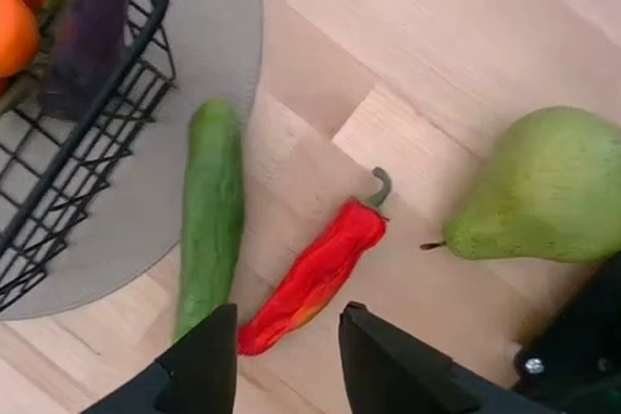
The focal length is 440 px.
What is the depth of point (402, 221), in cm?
28.0
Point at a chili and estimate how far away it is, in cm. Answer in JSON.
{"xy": [312, 277], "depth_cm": 25.4}
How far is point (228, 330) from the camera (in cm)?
8.6
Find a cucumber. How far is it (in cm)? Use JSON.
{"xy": [210, 211], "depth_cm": 25.2}
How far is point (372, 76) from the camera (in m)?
0.27
